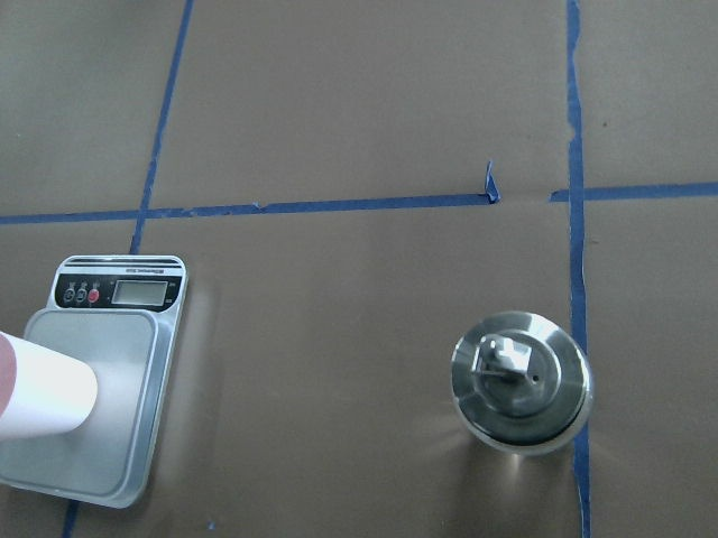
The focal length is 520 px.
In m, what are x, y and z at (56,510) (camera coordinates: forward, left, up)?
(0.435, 0.256, -0.205)

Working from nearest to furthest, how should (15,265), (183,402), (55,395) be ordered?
1. (55,395)
2. (183,402)
3. (15,265)

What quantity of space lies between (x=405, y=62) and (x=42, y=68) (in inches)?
18.08

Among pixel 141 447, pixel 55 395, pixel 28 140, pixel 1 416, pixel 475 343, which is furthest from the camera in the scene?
pixel 28 140

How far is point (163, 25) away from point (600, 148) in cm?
48.2

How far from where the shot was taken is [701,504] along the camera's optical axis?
306 millimetres

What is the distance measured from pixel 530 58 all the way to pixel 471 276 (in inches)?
7.60

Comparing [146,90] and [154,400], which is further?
[146,90]

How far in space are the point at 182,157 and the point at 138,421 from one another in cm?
25.5

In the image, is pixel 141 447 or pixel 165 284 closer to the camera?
pixel 141 447

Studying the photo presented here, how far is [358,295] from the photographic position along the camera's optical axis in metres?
0.412

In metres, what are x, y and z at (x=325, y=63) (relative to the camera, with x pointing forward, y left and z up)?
(0.494, 0.033, 0.194)

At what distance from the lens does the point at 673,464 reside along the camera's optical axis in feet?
1.038

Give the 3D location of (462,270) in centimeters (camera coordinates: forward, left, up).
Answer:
(39.3, -7.8, -0.3)

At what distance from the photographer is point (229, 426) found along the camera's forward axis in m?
0.411

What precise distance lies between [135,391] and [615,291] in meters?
0.363

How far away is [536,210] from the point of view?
0.390 meters

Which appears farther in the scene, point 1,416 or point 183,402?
point 183,402

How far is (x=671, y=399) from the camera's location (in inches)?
12.88

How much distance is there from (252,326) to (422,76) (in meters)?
0.262

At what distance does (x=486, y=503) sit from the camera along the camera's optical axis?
340 mm

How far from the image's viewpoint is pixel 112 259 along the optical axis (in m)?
0.474

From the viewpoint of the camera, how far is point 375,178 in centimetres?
44.0
